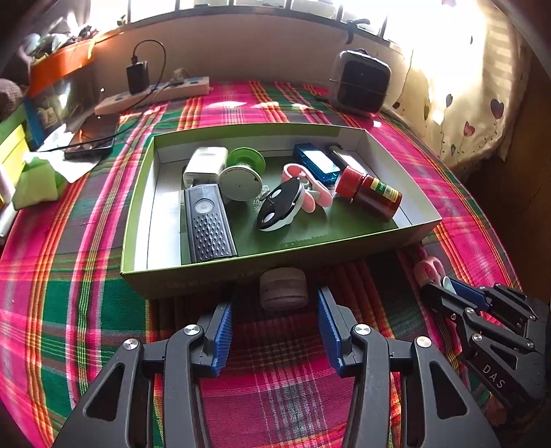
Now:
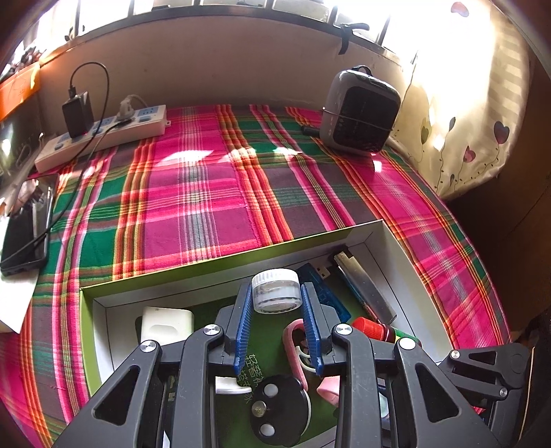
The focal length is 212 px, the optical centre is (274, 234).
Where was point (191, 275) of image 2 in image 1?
[229, 135]
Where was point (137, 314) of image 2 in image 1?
[186, 164]
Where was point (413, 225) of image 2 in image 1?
[404, 157]
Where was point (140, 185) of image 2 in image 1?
[194, 114]
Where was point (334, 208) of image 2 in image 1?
hidden
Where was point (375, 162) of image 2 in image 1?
[375, 122]
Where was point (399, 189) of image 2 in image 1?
[393, 138]
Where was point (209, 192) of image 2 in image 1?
[244, 119]
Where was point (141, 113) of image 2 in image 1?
[190, 80]
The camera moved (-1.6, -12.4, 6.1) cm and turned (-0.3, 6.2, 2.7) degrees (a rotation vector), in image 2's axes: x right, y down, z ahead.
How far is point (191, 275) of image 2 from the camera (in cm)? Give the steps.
In image 1: (229, 135)
Lens distortion: too large to triangulate
Estimated depth ≈ 12.5 cm
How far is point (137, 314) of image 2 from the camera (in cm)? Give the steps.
In image 1: (186, 164)
Lens distortion: too large to triangulate
Estimated depth ≈ 12.1 cm
